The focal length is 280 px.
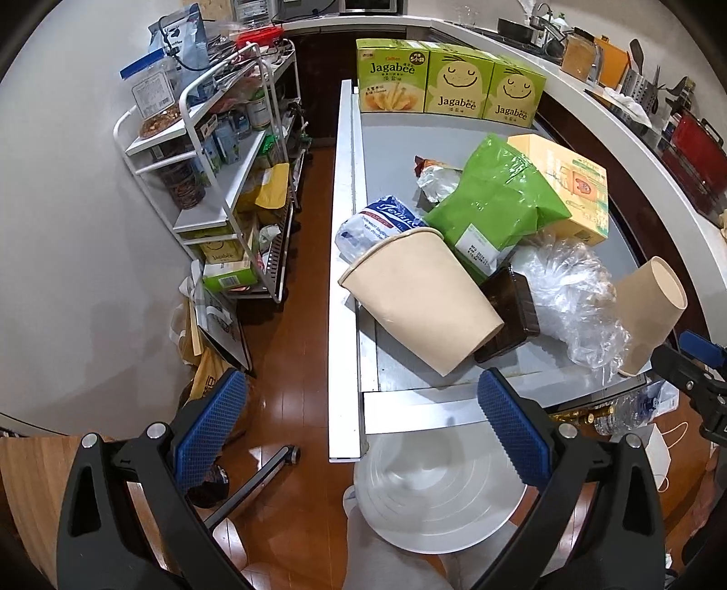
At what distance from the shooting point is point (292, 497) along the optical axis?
2.310 ft

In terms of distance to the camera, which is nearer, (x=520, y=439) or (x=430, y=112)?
(x=520, y=439)

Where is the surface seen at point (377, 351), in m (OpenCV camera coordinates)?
(0.012, 0.039, 0.196)

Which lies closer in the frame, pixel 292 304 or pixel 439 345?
pixel 439 345

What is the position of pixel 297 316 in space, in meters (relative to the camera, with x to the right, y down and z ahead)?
(-0.231, 0.070, 1.003)

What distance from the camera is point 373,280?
171mm

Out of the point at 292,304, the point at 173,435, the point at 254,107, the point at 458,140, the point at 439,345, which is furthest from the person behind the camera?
the point at 292,304

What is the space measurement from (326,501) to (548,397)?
0.819 meters

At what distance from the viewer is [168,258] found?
577 millimetres

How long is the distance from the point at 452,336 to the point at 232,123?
88.0cm

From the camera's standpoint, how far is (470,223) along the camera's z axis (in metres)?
0.194

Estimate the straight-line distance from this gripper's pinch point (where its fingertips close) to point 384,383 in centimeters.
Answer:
6.2

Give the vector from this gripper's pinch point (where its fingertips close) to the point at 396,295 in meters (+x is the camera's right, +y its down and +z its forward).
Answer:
(0.021, -0.036, 0.035)

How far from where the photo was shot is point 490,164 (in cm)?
18.3

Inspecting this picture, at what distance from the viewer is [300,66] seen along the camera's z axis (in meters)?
1.021

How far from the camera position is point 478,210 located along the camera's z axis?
0.188 m

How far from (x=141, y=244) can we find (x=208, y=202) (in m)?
0.211

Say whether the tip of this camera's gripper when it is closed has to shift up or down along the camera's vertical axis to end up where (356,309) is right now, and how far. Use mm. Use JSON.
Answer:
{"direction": "up", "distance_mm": 26}

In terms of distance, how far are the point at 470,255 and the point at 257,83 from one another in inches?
34.00

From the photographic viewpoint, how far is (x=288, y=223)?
3.777 feet

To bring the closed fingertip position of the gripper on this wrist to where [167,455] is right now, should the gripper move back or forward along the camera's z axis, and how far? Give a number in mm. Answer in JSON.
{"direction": "back", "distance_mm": 76}

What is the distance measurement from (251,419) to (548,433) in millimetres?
929

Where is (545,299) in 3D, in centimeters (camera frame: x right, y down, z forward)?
(13.5, 0.2, 17.1)

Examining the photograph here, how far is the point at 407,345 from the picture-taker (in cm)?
16.6

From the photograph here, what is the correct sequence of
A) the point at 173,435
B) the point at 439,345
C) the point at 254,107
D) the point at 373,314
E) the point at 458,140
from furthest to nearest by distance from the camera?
the point at 254,107 > the point at 458,140 > the point at 373,314 > the point at 439,345 > the point at 173,435

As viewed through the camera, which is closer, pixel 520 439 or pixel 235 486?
pixel 520 439

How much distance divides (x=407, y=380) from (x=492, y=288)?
0.284 ft
